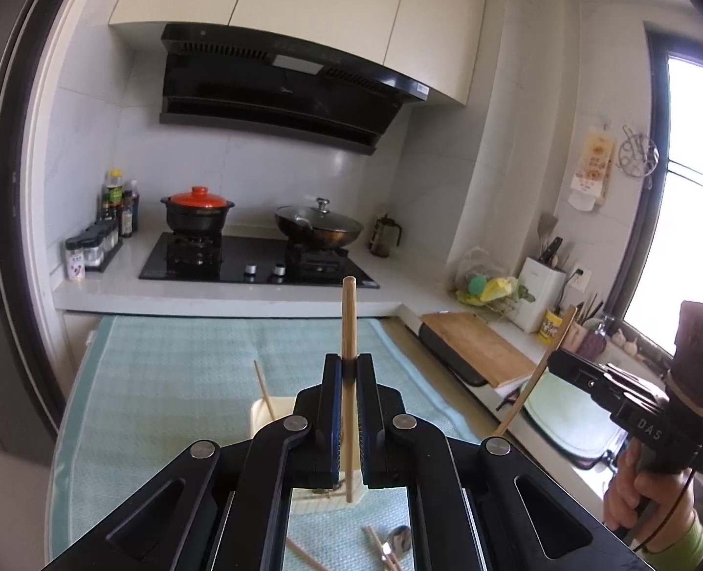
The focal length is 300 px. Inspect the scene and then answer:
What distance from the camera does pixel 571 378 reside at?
162mm

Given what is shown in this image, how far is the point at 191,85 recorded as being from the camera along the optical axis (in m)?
0.75

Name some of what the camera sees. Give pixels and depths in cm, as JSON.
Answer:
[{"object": "spoon", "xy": [400, 539], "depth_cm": 30.4}, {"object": "holder", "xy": [265, 410], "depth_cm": 37.3}, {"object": "mat", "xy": [177, 378], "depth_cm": 50.5}]

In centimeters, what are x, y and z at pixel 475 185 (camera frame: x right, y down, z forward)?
(45.6, -36.6, 100.4)

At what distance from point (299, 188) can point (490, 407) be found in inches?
43.48

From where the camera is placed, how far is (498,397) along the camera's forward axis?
0.59 meters

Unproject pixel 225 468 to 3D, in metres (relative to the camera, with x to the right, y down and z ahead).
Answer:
(-0.034, 0.050, 0.067)

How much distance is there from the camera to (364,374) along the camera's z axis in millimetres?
109

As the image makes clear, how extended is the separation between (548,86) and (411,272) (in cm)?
99.8

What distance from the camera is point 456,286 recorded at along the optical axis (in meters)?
1.12

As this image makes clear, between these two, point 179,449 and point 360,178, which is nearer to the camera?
point 179,449

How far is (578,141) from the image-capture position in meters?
0.85

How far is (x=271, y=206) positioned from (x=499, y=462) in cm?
130.1

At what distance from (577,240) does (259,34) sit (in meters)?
1.28

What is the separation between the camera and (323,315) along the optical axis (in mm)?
853

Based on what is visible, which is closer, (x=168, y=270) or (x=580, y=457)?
(x=580, y=457)

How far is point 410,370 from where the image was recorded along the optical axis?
29.08 inches

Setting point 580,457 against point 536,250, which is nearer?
point 580,457
